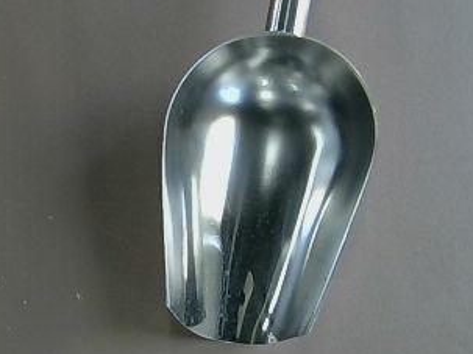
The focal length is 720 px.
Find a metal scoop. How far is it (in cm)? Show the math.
Location: (267, 147)
Edge pixels: (174, 97), (367, 97)
Size in the image = 367 - 174 = 193 px
Physical size ≈ 8.6 cm
Distance from the camera = focal length * physical size / size in the image = 720 * 8.6 / 193 = 32.1 cm
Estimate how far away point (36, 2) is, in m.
0.377
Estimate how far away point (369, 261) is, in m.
0.358
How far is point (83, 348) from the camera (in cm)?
35.8
